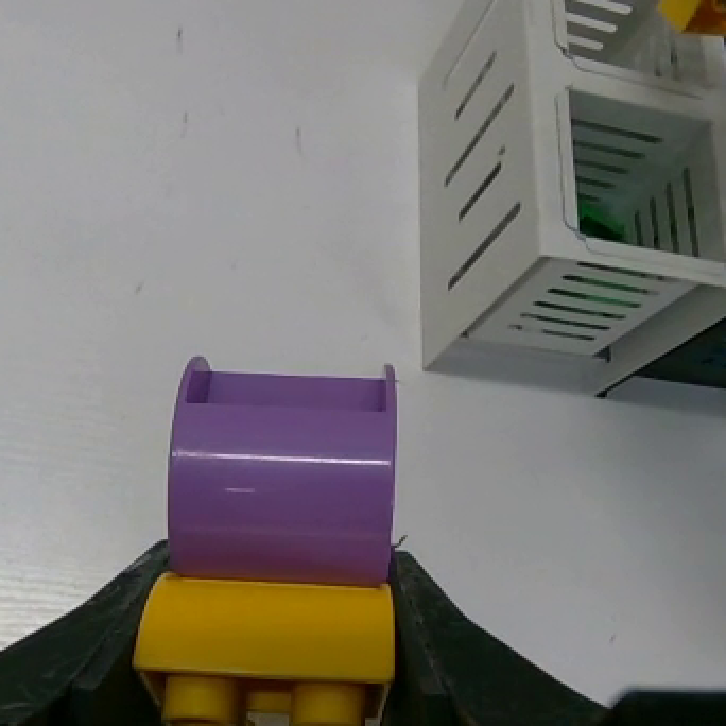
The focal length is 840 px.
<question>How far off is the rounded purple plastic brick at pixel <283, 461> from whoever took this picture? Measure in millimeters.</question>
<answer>approximately 114 mm</answer>
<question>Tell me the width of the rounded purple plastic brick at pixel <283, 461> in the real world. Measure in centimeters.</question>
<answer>approximately 3.0 cm</answer>
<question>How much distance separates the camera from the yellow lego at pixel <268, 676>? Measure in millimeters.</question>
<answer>approximately 108 mm</answer>
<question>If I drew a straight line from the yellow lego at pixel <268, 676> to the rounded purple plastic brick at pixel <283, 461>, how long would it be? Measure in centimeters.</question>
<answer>approximately 2.9 cm</answer>
